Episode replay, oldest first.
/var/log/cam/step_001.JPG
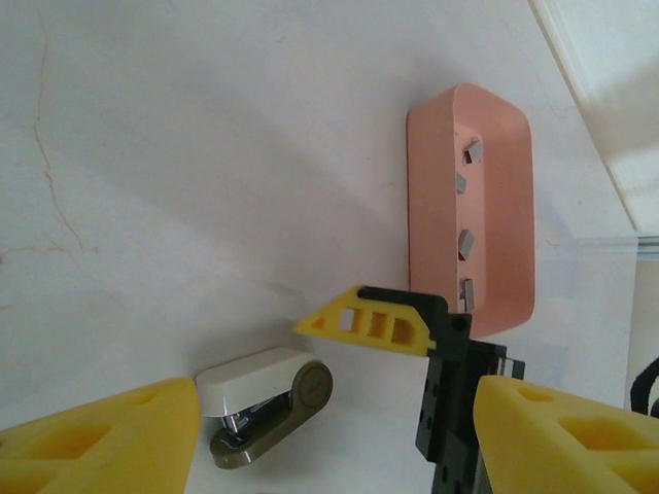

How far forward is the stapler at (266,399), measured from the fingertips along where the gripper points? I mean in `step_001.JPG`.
7.0 centimetres
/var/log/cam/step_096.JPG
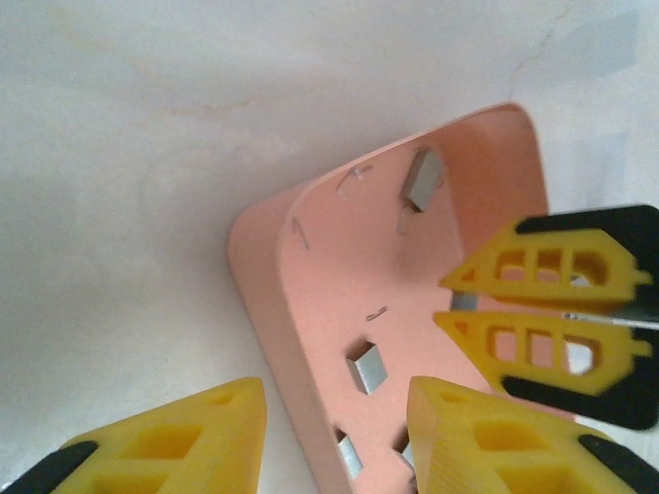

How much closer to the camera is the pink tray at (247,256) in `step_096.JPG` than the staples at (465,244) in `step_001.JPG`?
23.5 centimetres
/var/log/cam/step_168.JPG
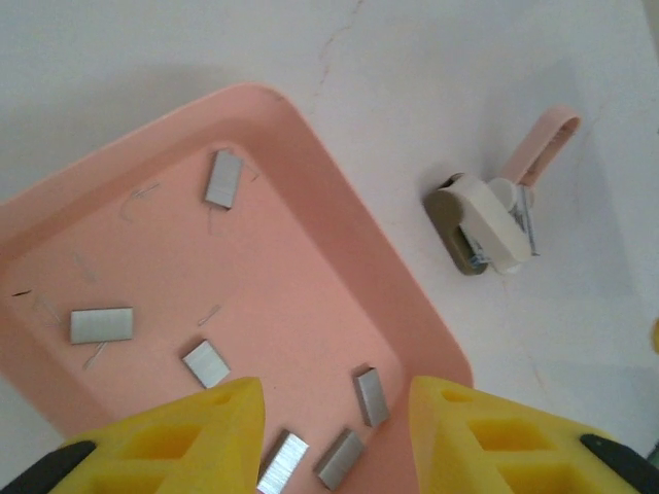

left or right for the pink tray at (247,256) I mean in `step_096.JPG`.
left
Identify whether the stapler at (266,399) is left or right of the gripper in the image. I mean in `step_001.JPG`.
left
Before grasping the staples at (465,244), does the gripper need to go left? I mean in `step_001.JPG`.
no
